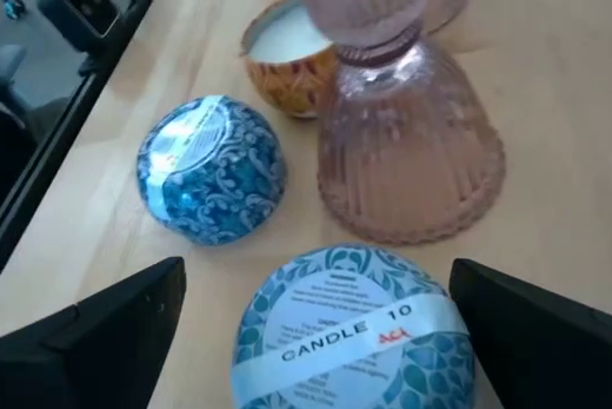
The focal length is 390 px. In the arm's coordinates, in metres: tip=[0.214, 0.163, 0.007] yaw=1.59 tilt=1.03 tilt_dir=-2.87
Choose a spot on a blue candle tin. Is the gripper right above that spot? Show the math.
Blue candle tin: at (350, 337)
Spot straight below the gripper: (325, 277)
Offset right in the picture ≈ 0.010 m
Offset up in the picture ≈ -0.023 m
Picture right, in the arm's axes = (cos(yaw), sin(yaw)) = (cos(1.59), sin(1.59)) = (-0.019, 1.000)
Picture up, in the arm's axes = (-sin(yaw), cos(yaw)) = (-1.000, -0.019)
Move = offset right * picture right + offset up * picture up = 0.010 * (-0.019, 1.000) + (-0.023) * (-1.000, -0.019) = (0.023, 0.010) m
New position = tip + move = (0.214, 0.163) + (0.023, 0.010) = (0.237, 0.173) m
Length of the move = sqrt(0.023^2 + 0.010^2) = 0.025 m
Lined up (within 0.02 m)? 0.025 >= 0.02, so no
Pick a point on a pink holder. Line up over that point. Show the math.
Pink holder: at (410, 134)
Spot straight below the gripper: (325, 277)
Offset right in the picture ≈ 0.031 m
Offset up in the picture ≈ 0.037 m
Picture right, in the arm's axes = (cos(yaw), sin(yaw)) = (cos(1.59), sin(1.59)) = (-0.019, 1.000)
Picture up, in the arm's axes = (-sin(yaw), cos(yaw)) = (-1.000, -0.019)
Move = offset right * picture right + offset up * picture up = 0.031 * (-0.019, 1.000) + 0.037 * (-1.000, -0.019) = (-0.038, 0.030) m
New position = tip + move = (0.214, 0.163) + (-0.038, 0.030) = (0.176, 0.193) m
Length of the move = sqrt((-0.038)^2 + 0.030^2) = 0.048 m
Lined up before moving (within 0.02 m)? 0.048 >= 0.02, so no
